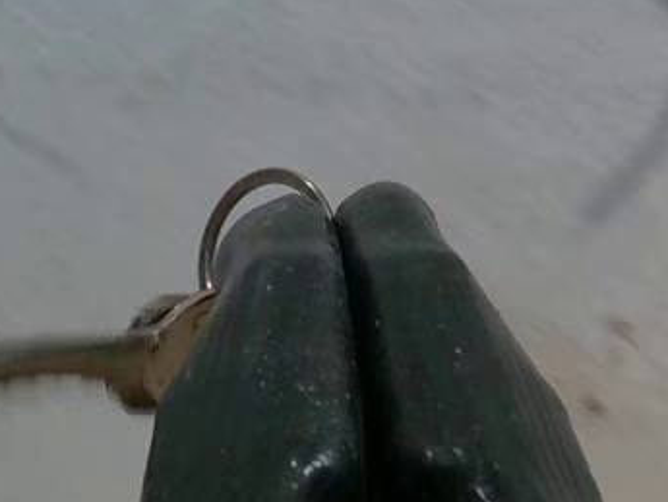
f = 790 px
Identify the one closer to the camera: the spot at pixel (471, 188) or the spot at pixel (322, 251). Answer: spot at pixel (322, 251)
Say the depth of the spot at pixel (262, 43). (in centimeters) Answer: 23.6
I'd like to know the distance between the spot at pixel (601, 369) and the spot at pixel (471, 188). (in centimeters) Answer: 7.1
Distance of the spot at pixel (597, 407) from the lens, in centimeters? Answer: 26.1
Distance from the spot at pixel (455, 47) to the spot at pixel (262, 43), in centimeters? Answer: 5.8
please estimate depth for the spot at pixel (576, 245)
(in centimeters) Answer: 24.1
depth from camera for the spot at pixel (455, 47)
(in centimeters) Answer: 22.7
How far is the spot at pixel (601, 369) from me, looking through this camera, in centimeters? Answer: 25.5
